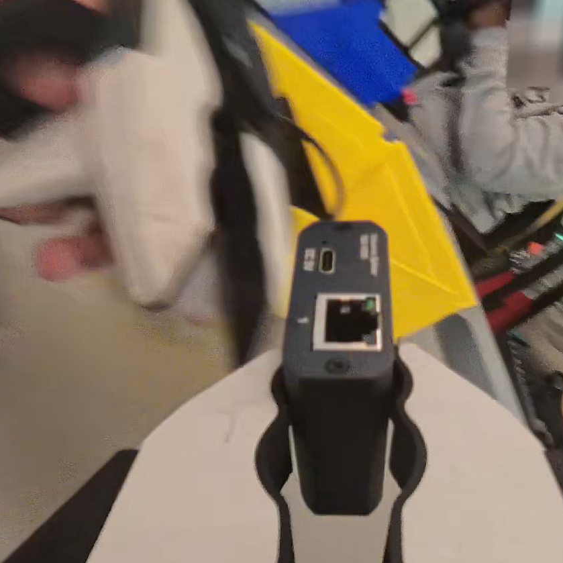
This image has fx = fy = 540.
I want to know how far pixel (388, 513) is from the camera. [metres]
0.384 m

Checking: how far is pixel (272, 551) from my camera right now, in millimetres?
69 mm

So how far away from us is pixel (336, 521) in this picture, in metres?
0.346 m

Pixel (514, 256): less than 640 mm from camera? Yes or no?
no

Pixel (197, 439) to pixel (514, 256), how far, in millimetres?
1639 mm

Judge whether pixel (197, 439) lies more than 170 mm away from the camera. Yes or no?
no

